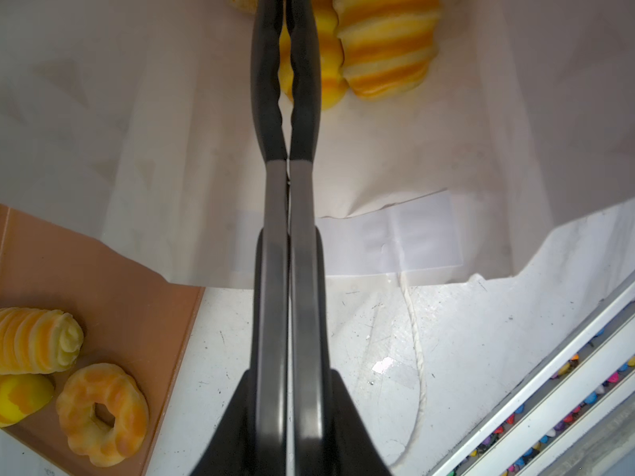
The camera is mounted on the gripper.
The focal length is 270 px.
distance from camera to the striped loaf located at (387, 50): 7.4 in
measured depth of the surface at (397, 370): 10.3 in
the surface at (518, 454) range from camera: 10.3 in
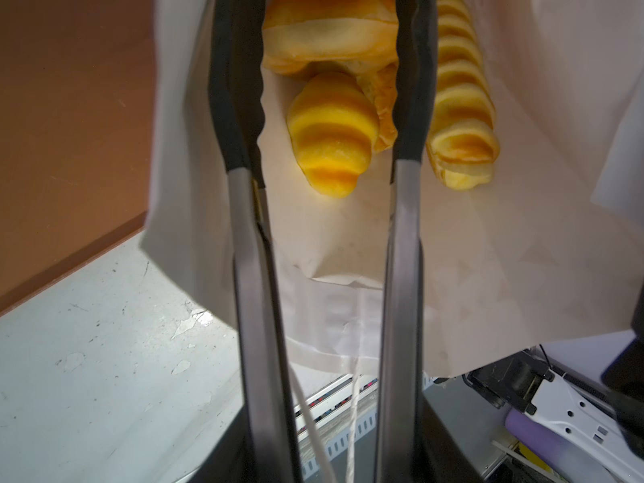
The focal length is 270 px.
distance from camera to the surface at (304, 18): 5.9 in
measured depth of the pale bun located at (325, 37): 6.0 in
the ridged roll located at (464, 105) range from camera: 6.4 in
